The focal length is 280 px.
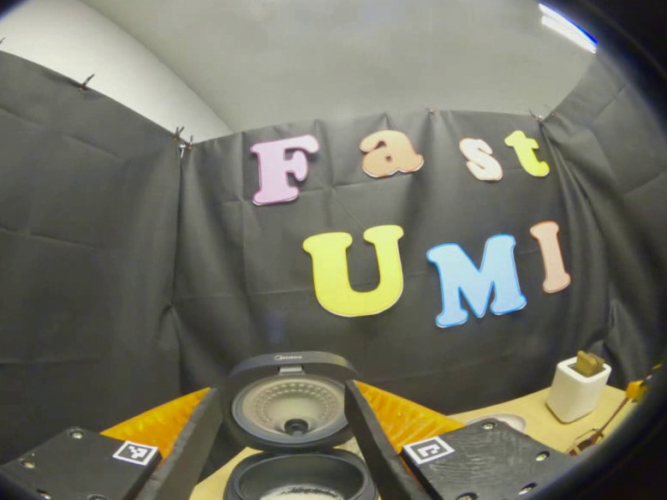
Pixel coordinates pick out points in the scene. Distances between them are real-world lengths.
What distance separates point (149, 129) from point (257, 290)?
1.04 meters

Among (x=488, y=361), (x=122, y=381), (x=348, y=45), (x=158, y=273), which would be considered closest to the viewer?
(x=122, y=381)

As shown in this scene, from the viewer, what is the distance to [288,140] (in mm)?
1186

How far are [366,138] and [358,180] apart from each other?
27.3 centimetres

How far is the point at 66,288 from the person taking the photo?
506mm

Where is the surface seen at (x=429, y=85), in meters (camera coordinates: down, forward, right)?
(-1.864, 2.195, 1.081)

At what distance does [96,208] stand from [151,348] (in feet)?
2.02

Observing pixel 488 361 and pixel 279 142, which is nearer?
pixel 488 361

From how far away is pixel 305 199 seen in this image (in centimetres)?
106.9

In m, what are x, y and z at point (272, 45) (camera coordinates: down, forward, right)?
(-2.339, 1.968, -0.471)

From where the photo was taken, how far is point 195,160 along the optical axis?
3.878ft

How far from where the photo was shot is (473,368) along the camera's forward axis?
79.8 cm

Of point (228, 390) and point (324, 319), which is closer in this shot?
point (228, 390)

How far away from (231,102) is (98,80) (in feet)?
6.04

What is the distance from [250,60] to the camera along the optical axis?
6.983 feet

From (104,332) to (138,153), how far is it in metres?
0.87

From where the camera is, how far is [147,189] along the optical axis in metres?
0.94

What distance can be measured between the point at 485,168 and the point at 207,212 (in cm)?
126.3

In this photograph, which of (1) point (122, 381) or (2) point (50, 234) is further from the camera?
(1) point (122, 381)

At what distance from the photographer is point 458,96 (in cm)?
224.5

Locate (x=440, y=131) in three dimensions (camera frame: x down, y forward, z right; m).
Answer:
(-0.634, 1.140, 0.545)

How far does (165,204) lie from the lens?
40.81 inches

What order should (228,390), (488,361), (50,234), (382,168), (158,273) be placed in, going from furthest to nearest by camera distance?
(382,168) > (158,273) > (488,361) > (50,234) > (228,390)
